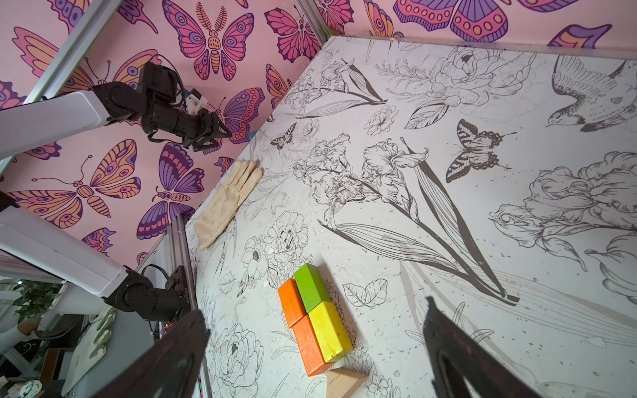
Is the gripper on the left-hand side of the yellow brick at (x=332, y=337)?
Answer: Yes.
Does the green block at (x=313, y=291) fall outside a 14 centimetres radius around the gripper's fingertips?
Answer: Yes.
Determine whether a 8 centimetres forward translation of the gripper leaves the fingertips short of the point level with the yellow brick at (x=332, y=337).
Answer: Yes.
